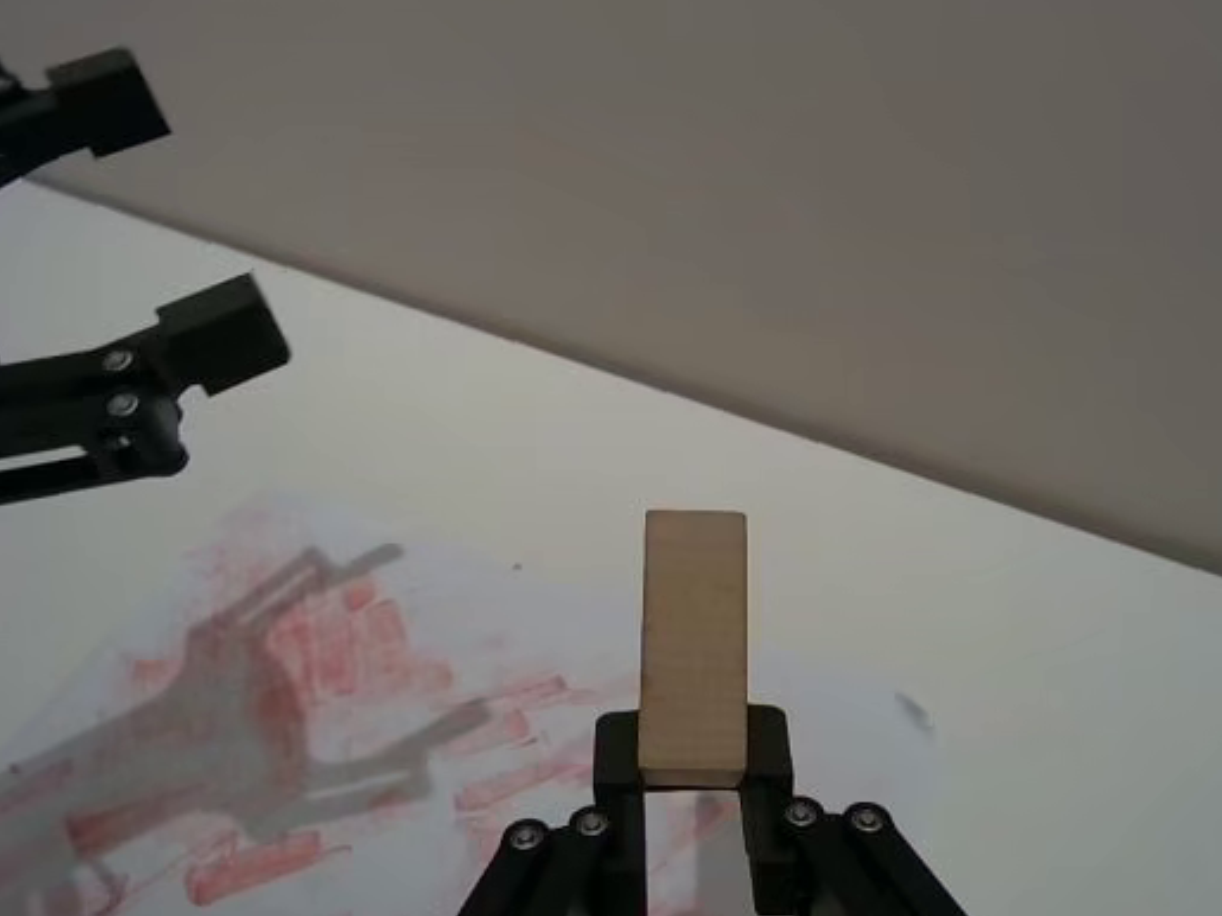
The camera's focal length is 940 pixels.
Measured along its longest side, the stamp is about 5 cm.
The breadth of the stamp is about 2 cm.
